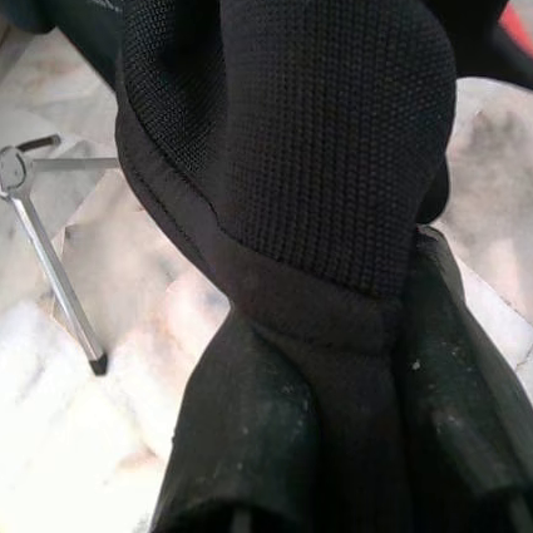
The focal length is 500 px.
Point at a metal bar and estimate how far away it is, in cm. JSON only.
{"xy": [29, 218], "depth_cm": 75.5}
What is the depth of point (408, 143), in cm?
6.1
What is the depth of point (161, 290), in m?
0.897
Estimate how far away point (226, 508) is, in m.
0.064
